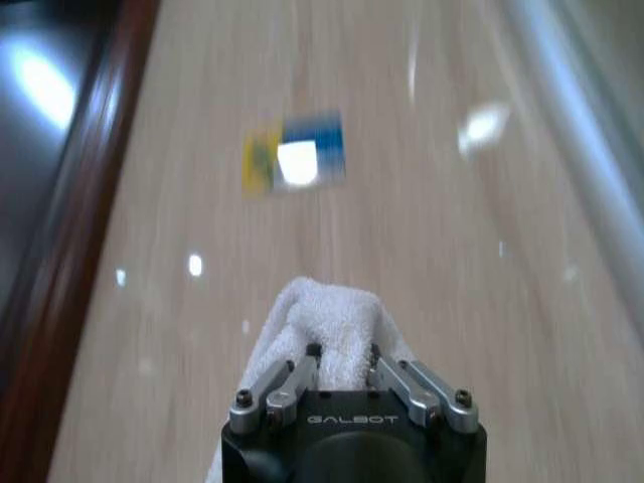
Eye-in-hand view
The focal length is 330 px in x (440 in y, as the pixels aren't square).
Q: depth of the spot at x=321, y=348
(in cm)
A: The depth is 19.5 cm.
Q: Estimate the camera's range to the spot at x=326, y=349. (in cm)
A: Approximately 19.2 cm.
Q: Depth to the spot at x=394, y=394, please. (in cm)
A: I'd say 15.0 cm.
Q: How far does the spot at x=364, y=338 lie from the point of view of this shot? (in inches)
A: Roughly 7.6 in from the viewpoint.
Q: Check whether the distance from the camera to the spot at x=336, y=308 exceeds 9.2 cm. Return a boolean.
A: true
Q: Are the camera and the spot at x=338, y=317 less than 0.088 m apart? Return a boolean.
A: false
